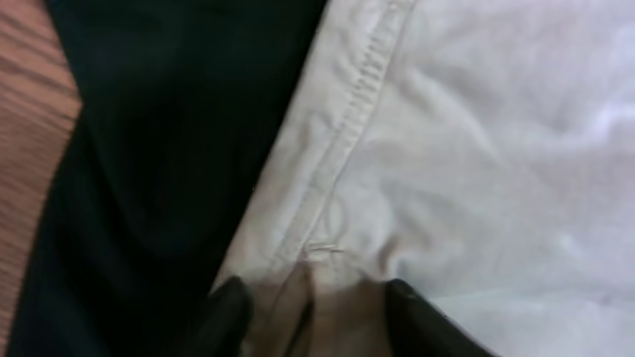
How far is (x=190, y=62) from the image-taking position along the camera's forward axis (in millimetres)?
104

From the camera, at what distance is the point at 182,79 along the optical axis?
0.104 m

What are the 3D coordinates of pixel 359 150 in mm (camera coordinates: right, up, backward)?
(12, 8, -95)

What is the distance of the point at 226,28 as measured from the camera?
4.12 inches

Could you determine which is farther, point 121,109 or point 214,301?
point 121,109

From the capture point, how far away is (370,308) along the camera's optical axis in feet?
0.311

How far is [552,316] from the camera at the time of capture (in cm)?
9.5

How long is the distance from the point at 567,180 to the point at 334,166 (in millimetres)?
71

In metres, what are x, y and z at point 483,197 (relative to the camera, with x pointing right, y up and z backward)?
(0.050, -0.006, -0.096)

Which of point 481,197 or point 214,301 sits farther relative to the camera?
point 481,197

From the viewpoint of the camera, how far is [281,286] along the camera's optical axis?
0.303 ft

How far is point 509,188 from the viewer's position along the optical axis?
9.8 centimetres

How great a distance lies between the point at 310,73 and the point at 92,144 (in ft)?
0.239

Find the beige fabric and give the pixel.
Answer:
(476, 149)

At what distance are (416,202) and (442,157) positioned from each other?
0.016 m

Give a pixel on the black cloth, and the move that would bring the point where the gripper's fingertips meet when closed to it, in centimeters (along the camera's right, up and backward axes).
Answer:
[170, 149], offset (-4.7, 4.3, -0.8)

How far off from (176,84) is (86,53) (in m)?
0.032

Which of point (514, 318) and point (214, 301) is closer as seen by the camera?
point (214, 301)

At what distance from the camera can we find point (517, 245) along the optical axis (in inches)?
3.67
